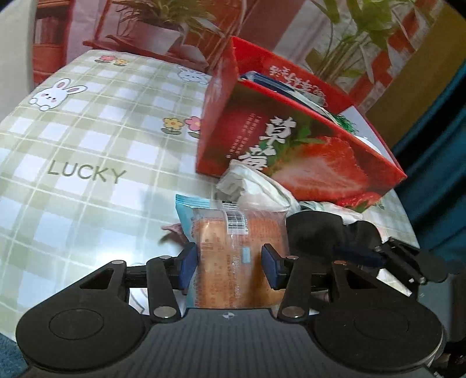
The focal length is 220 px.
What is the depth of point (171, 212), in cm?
22.0
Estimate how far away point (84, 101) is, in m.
0.26
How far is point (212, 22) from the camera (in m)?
0.45
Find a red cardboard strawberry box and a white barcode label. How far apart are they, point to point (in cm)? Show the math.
Red cardboard strawberry box: at (253, 125), depth ≈ 21.0 cm
White barcode label: at (236, 223), depth ≈ 17.3 cm
Gap in the image plane ≈ 9.5 cm
Depth gap = 21.0 − 17.3 = 3.7 cm
Distance = √(gap in the image plane² + depth gap²) = √(9.5² + 3.7²) = 10.2 cm
